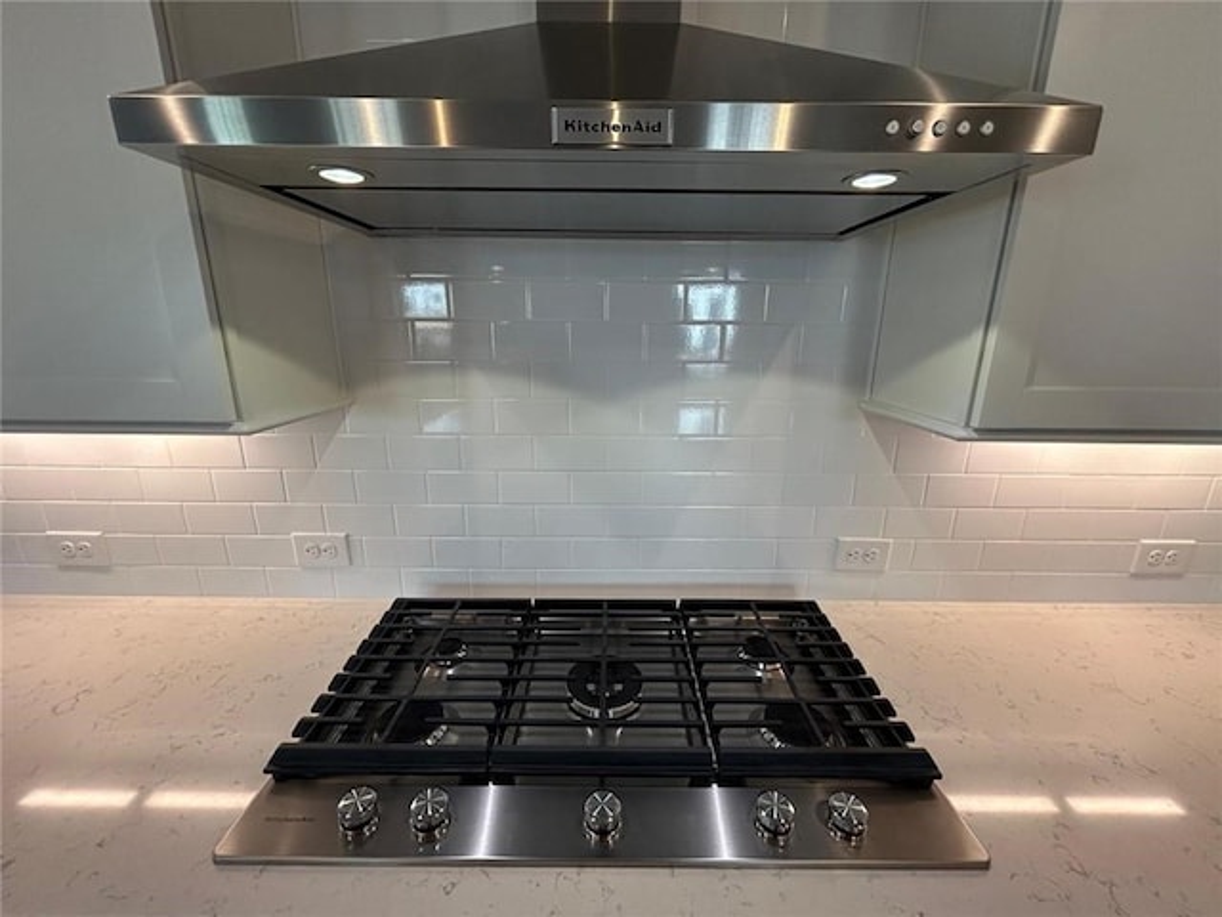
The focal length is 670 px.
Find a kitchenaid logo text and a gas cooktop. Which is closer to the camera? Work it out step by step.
Kitchenaid logo text: pixel (613, 127), depth ≈ 62.0 cm
Gas cooktop: pixel (604, 747), depth ≈ 84.9 cm
Compare the depths: 62.0 < 84.9
Answer: kitchenaid logo text
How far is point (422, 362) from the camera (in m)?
1.151
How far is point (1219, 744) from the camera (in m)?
0.913
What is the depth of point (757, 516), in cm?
123.2
